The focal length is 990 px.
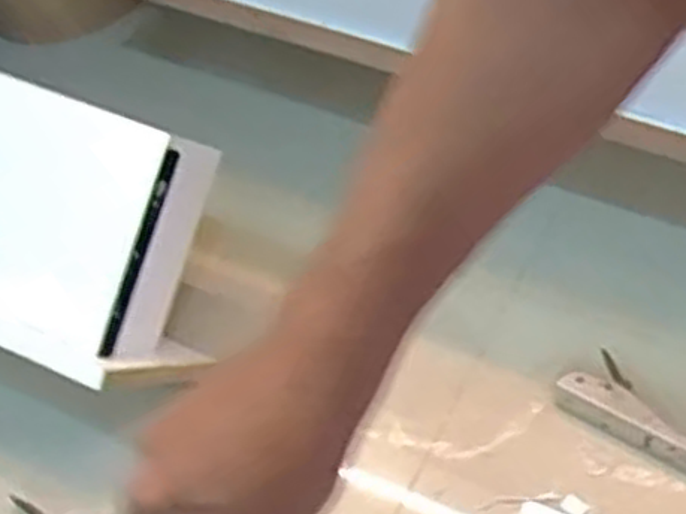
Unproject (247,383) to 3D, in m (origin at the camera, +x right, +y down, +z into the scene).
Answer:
(-0.036, 0.049, 0.391)

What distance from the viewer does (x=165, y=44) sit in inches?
68.14

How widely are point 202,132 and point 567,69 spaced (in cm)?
117.6

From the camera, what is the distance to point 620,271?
4.020 feet

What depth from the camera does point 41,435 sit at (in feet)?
3.992

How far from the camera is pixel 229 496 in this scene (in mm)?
382

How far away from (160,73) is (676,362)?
0.917 meters

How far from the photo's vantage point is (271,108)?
4.996 ft

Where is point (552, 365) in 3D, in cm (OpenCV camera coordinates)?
(26.0, 13.4, 120.9)

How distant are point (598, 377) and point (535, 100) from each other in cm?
86.8

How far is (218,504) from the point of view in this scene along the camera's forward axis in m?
0.382

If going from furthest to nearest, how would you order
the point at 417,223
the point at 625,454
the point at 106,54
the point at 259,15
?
the point at 106,54, the point at 259,15, the point at 625,454, the point at 417,223

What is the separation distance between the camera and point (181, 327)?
1.360 meters

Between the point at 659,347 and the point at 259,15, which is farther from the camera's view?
the point at 259,15

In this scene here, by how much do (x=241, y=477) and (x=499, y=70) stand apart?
18.0 centimetres

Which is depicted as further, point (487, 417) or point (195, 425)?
point (487, 417)

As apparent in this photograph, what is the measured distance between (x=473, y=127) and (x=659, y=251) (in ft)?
3.105

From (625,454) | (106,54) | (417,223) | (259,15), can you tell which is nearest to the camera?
(417,223)

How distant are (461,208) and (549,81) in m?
0.056

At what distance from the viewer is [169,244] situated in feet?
3.780

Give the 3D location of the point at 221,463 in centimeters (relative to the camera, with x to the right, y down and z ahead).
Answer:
(-4.5, 7.9, 38.5)

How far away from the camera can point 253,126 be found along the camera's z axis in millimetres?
1492

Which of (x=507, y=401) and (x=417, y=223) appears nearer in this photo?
(x=417, y=223)
